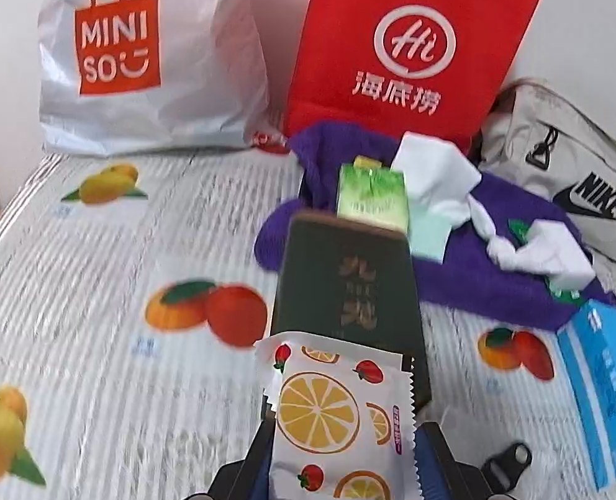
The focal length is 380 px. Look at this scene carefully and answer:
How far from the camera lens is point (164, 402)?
0.639 ft

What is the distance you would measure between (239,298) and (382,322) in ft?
0.368

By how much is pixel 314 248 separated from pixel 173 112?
21.5 centimetres

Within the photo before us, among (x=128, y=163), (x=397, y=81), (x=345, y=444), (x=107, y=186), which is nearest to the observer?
(x=345, y=444)

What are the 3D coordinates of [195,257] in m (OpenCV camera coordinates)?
(-0.084, 0.003, 0.280)

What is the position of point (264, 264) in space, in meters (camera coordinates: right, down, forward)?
(-0.033, 0.010, 0.284)

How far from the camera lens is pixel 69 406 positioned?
0.178 m

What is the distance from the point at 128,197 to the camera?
0.318m

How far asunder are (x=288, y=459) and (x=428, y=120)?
40.7 cm

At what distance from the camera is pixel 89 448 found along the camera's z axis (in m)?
0.164

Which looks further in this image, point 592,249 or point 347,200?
point 592,249

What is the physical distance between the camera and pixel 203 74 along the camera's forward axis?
308 mm

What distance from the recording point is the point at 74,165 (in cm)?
34.5

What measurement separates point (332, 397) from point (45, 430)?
0.581 feet

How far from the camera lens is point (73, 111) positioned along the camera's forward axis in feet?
1.026

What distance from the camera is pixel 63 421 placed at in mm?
171

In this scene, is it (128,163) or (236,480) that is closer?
(236,480)
